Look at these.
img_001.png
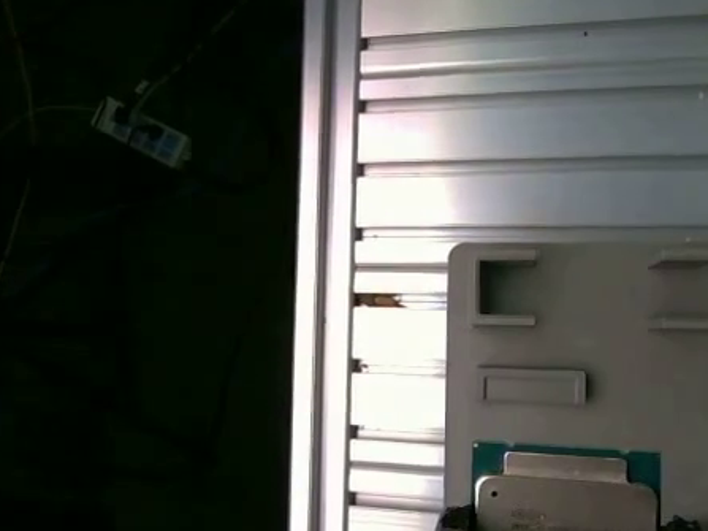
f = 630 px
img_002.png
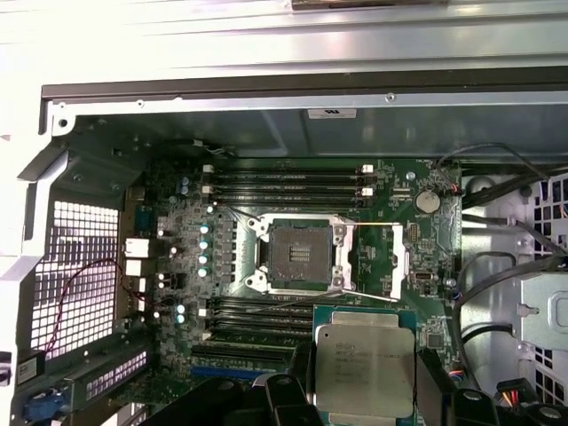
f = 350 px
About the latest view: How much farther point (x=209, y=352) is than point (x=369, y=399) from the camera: eighteen centimetres.
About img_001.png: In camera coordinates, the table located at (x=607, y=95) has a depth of thirty-five centimetres.
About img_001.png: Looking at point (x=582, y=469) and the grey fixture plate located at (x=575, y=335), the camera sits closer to point (x=582, y=469).
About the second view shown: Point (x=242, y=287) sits thirty-three centimetres from the camera.
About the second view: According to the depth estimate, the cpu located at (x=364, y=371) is fourteen centimetres from the camera.
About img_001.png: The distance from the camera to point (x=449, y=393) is thirty-five centimetres.
